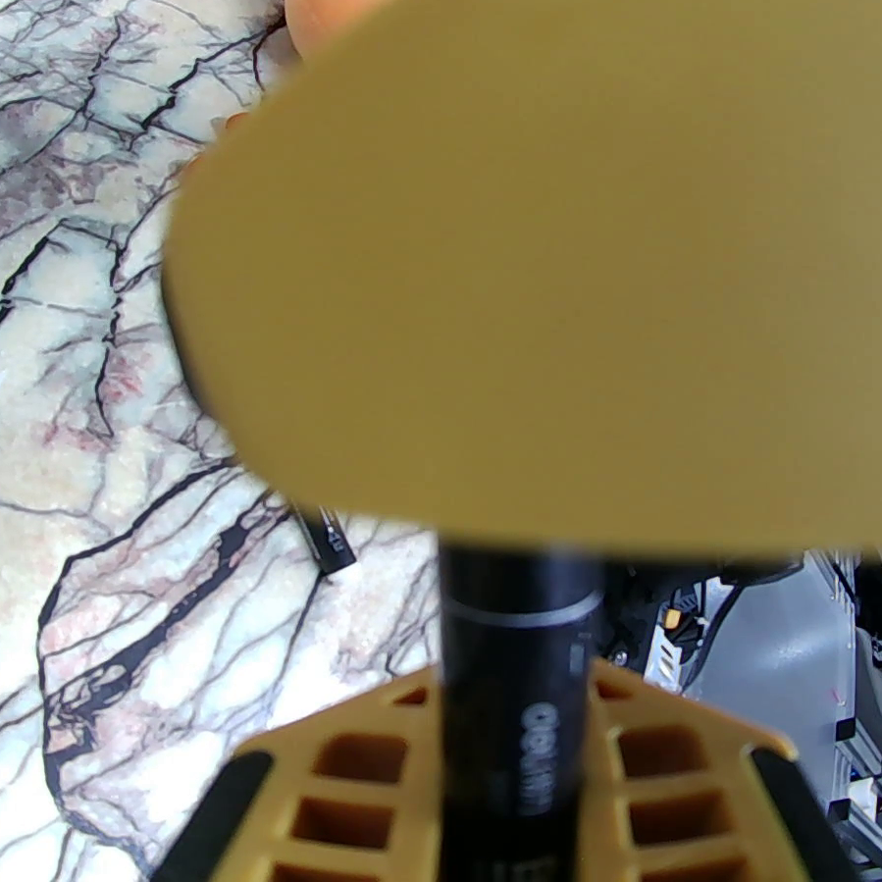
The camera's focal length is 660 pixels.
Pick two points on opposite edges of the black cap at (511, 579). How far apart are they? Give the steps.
Actual span ≈ 1.3 cm
Edge pixels: (441, 576), (597, 584)
Apparent span = √((597 − 441)² + (584 − 576)²) = 156 px
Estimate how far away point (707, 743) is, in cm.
6.2
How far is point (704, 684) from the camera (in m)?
0.442
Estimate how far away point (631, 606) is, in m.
0.397
